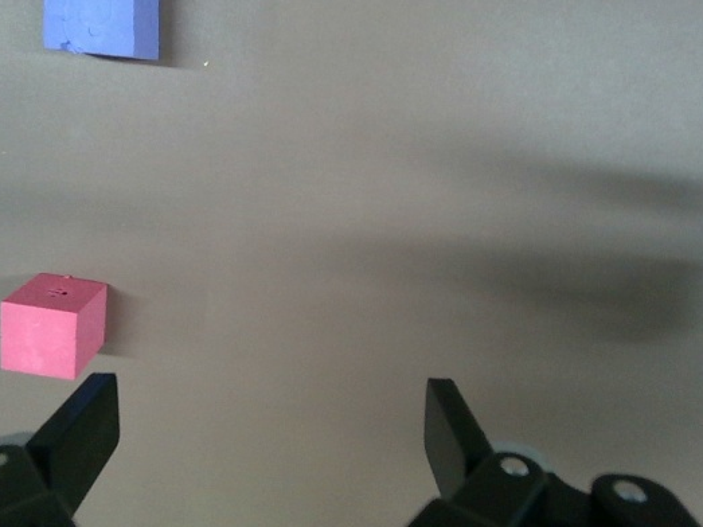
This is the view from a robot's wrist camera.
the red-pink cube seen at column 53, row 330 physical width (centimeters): 8.5
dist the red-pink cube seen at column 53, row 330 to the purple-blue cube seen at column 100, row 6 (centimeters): 24.3
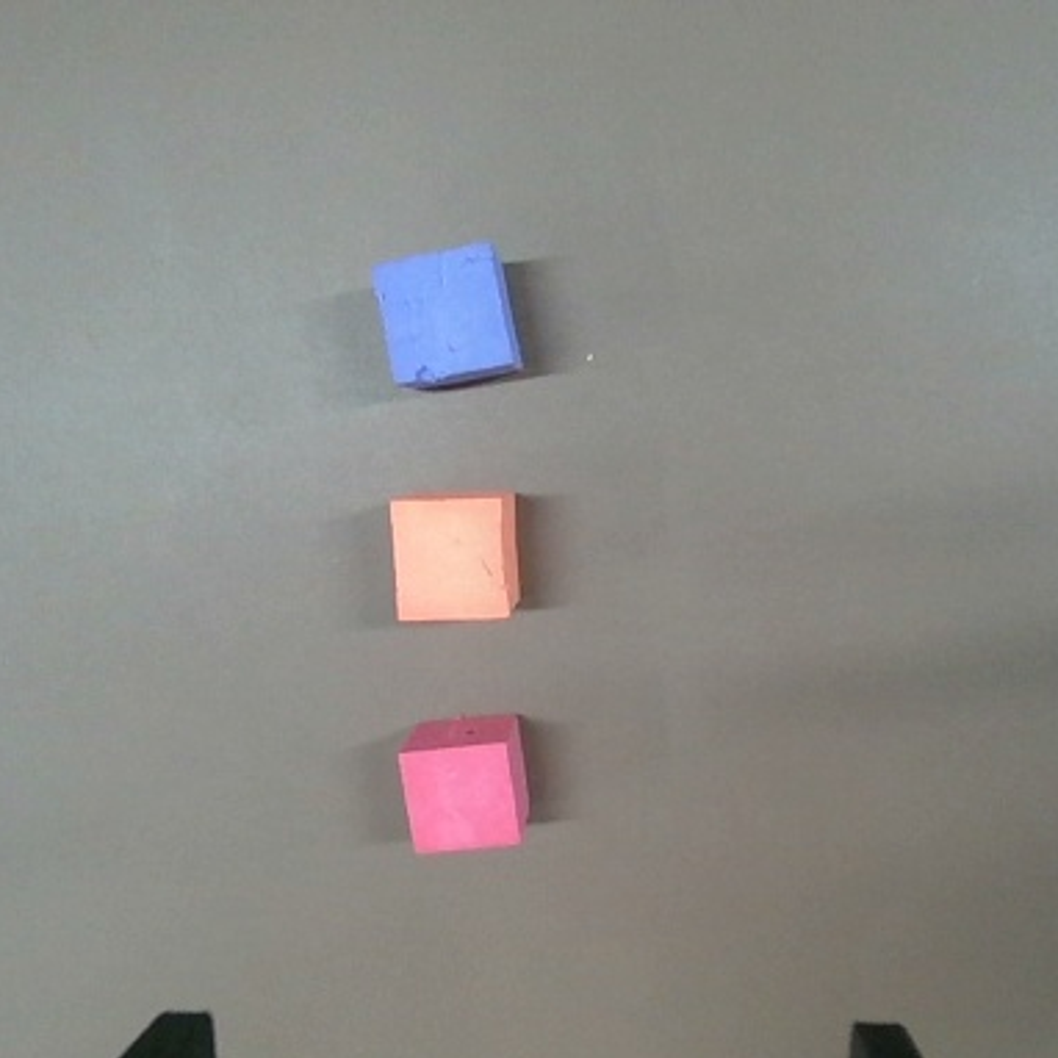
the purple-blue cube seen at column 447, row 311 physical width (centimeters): 6.5
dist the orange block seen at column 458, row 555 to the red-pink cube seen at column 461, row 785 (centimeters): 12.6
